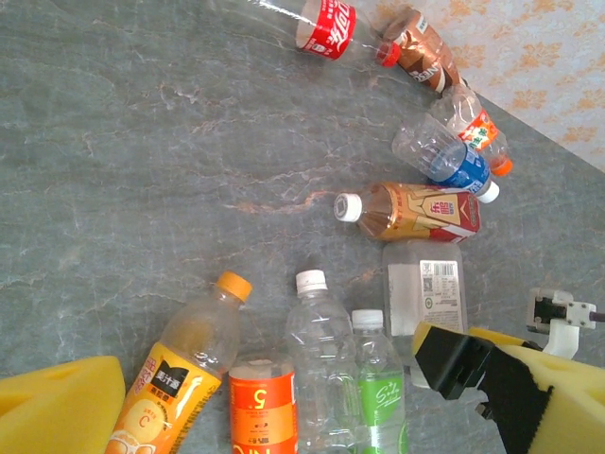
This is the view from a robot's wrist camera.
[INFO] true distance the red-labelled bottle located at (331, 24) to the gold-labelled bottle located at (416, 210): 8.9 in
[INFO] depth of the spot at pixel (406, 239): 16.6 in
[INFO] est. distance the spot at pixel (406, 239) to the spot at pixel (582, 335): 17.3 in
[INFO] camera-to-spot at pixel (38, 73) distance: 12.6 in
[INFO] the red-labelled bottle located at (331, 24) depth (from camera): 16.0 in
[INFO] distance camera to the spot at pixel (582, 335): 24.4 in
